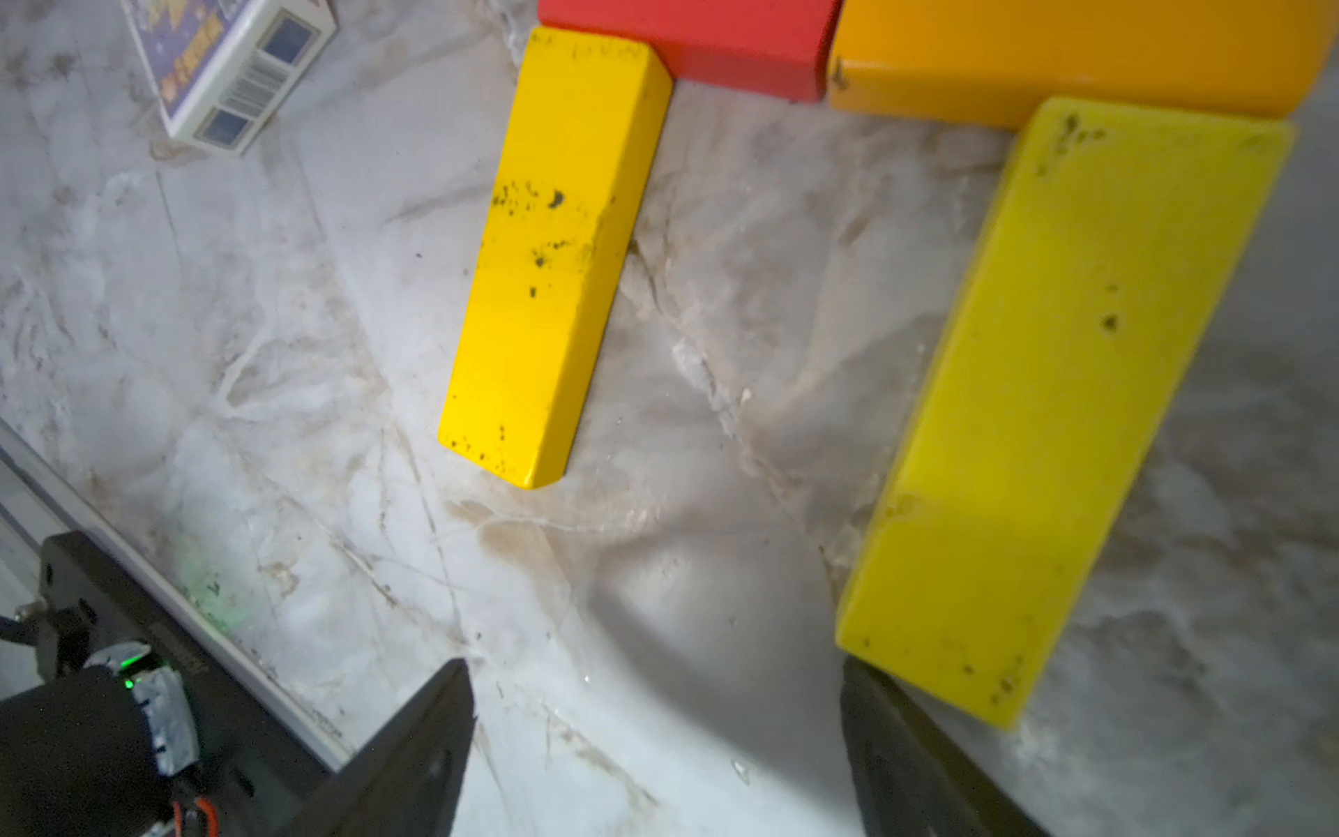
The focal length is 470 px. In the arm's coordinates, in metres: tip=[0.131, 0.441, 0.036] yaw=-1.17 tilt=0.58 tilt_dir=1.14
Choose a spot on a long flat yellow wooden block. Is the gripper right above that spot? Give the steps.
Long flat yellow wooden block: at (1071, 407)
Spot straight below the gripper: (691, 643)
Gap right in the image ≈ 0.065 m
Gap up in the image ≈ 0.053 m
Image right, in the arm's axes = (cos(yaw), sin(yaw)) = (cos(-1.17), sin(-1.17)) = (0.390, -0.921)
Image up, in the arm's axes = (-sin(yaw), cos(yaw)) = (0.921, 0.390)
Move = gap right × image right + gap up × image up = 0.065 × (0.390, -0.921) + 0.053 × (0.921, 0.390) = (0.074, -0.039) m
Target = tip + move = (0.131, 0.441) + (0.074, -0.039) = (0.205, 0.402) m
Distance to move = √(0.074² + (-0.039)²) = 0.084 m
Lined up (within 0.02 m)? 0.084 ≥ 0.02, so no
